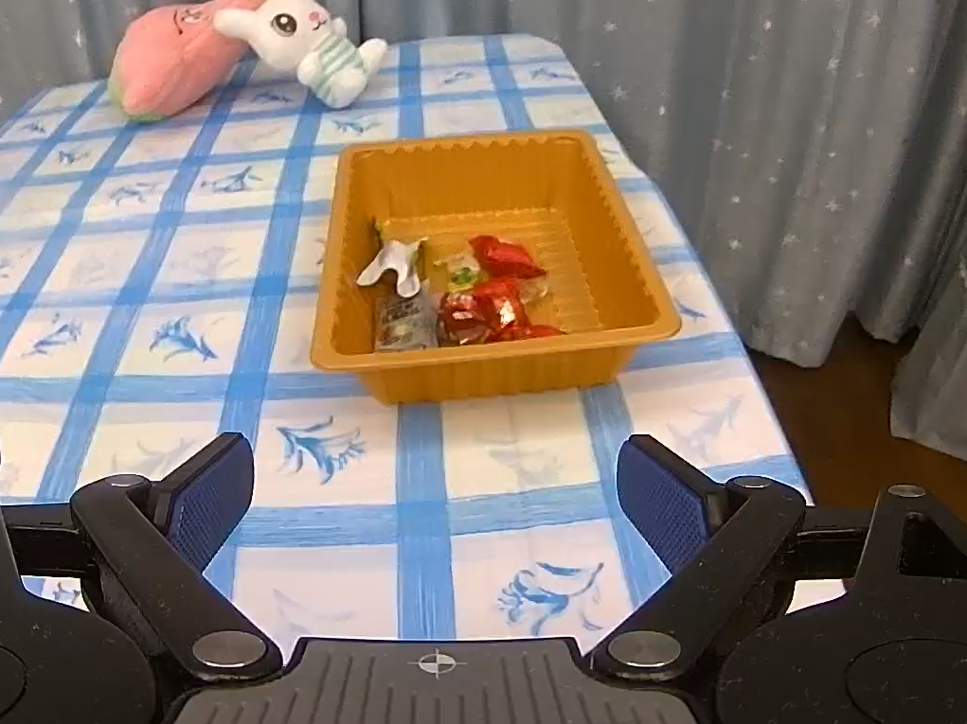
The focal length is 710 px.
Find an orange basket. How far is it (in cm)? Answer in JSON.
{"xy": [545, 190], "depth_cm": 60.3}
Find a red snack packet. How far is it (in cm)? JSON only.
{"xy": [503, 258], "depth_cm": 51.3}
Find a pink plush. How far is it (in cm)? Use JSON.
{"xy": [171, 54], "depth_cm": 75.4}
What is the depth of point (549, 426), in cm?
42.0
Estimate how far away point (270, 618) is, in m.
0.326
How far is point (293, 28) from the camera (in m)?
0.739
